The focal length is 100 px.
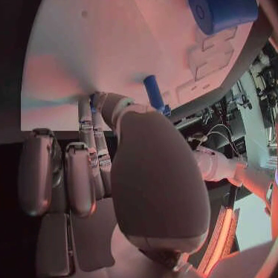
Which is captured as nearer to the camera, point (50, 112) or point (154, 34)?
point (154, 34)

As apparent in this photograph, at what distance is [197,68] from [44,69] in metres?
0.176

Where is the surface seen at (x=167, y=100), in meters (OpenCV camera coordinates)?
(0.071, -0.074, 0.236)

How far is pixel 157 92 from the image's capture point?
4.51 inches

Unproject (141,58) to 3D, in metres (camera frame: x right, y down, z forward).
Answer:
(0.005, -0.069, 0.095)

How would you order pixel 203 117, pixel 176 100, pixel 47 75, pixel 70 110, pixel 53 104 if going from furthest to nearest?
pixel 203 117 → pixel 176 100 → pixel 70 110 → pixel 53 104 → pixel 47 75

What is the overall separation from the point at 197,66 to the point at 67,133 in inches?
12.31

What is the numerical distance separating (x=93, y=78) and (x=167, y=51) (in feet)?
0.290

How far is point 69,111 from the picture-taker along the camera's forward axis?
12.6cm

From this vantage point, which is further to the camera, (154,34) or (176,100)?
(176,100)

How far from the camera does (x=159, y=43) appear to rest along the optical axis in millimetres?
86

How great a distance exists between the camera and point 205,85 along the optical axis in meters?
0.214

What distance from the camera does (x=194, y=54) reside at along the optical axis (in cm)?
11.0

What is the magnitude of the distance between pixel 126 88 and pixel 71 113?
0.092 meters

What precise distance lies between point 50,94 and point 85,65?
4.9 cm

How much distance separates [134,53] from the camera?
86 mm

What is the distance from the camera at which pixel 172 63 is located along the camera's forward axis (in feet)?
0.399

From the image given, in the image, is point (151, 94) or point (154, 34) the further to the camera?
point (151, 94)

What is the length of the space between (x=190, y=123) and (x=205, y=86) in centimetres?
159.7

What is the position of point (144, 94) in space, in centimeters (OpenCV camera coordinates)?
(1.1, -6.3, 16.9)

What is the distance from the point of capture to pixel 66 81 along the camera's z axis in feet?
0.245

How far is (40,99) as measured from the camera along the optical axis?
2.88 inches

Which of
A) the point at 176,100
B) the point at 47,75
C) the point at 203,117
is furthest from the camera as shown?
the point at 203,117
